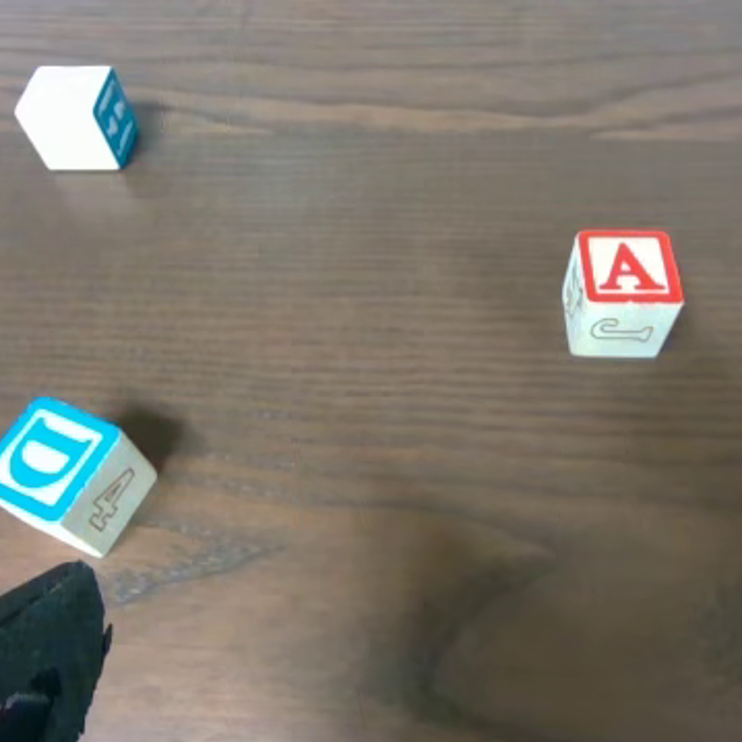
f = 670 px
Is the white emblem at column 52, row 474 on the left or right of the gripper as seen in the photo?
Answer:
Left.
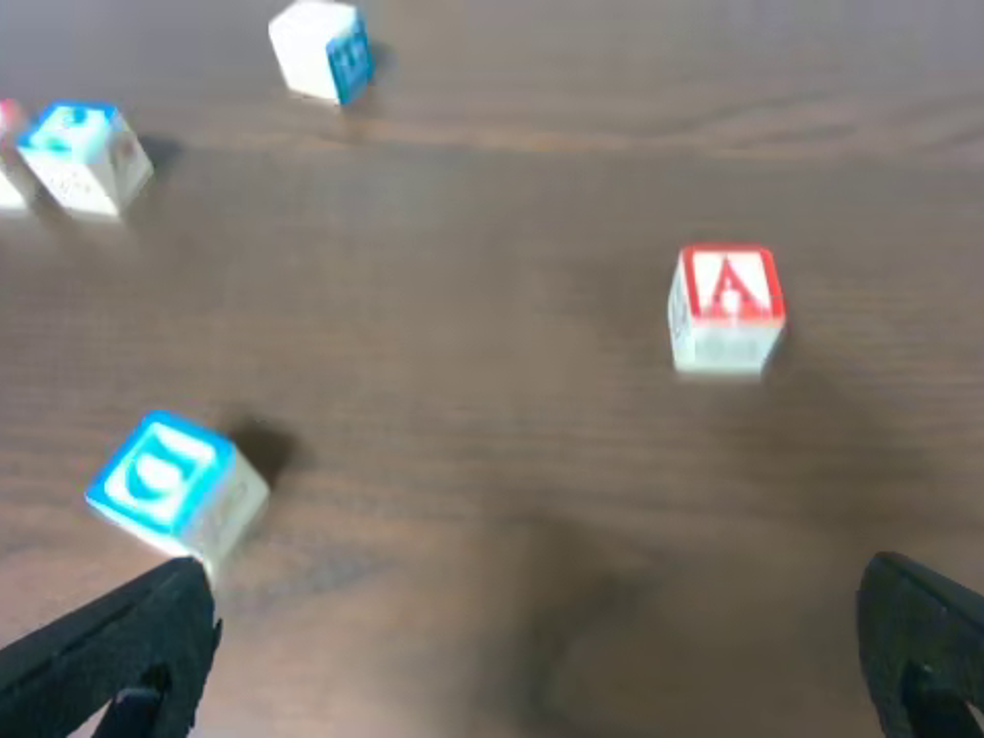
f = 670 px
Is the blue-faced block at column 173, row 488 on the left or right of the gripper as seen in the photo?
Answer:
Left.
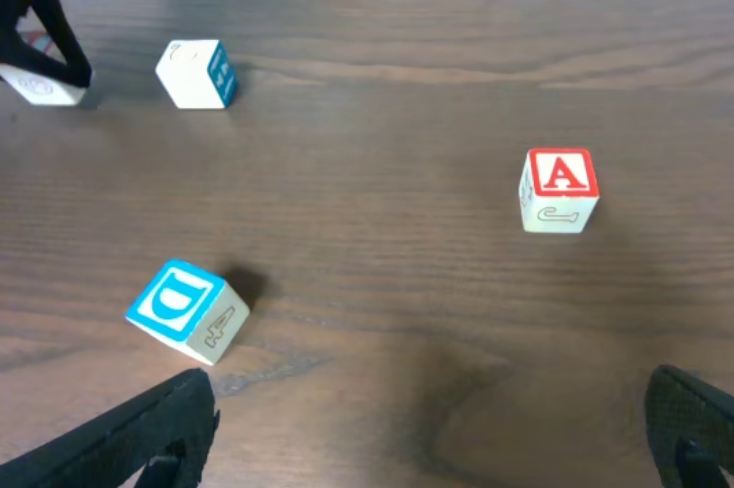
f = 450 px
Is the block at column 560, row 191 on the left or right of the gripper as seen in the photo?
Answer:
Right.
